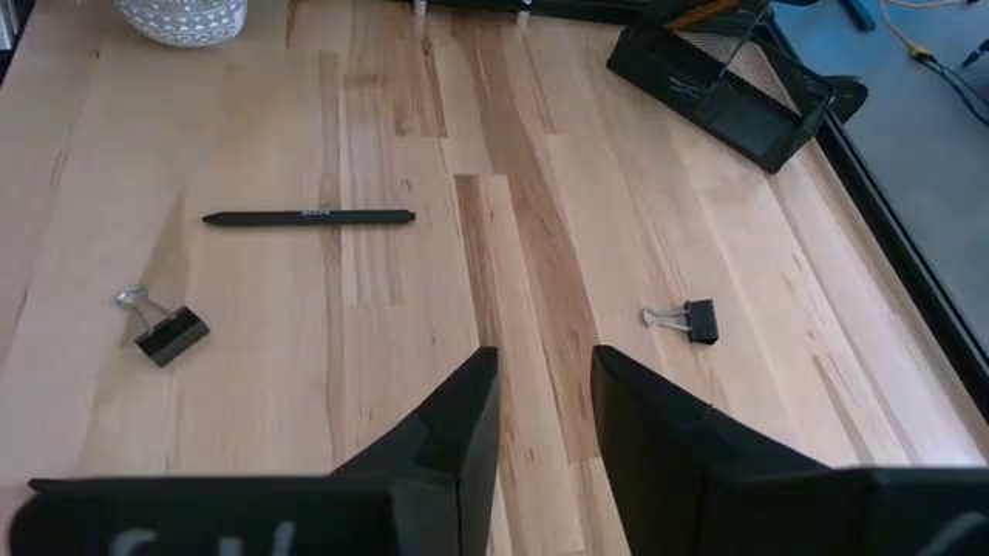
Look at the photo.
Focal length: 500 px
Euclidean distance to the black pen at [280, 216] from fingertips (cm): 29.0
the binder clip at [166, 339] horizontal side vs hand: left
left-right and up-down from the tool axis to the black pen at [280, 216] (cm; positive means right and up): (-16.3, -2.5)
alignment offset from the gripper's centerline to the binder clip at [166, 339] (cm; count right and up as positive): (-20.2, -7.5)
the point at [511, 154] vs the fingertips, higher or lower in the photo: higher
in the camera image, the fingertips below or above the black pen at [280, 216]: below
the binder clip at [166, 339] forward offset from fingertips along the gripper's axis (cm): 15.5
